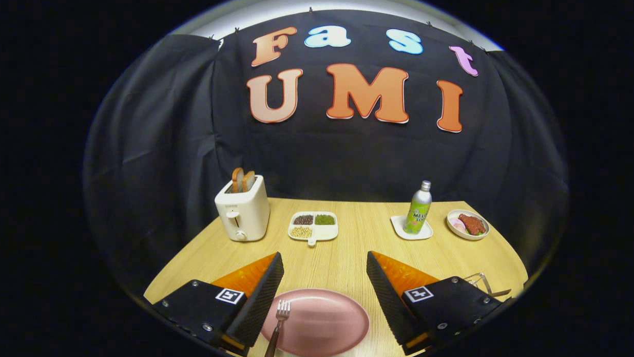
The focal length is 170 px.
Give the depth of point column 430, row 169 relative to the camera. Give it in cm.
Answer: approximately 66.9 centimeters
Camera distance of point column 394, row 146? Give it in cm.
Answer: approximately 66.8 centimeters
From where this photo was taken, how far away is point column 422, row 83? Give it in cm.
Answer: approximately 50.6 centimeters
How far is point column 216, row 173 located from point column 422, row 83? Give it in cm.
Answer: approximately 117.9 centimeters
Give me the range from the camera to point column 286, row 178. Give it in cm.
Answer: approximately 85.5 centimeters
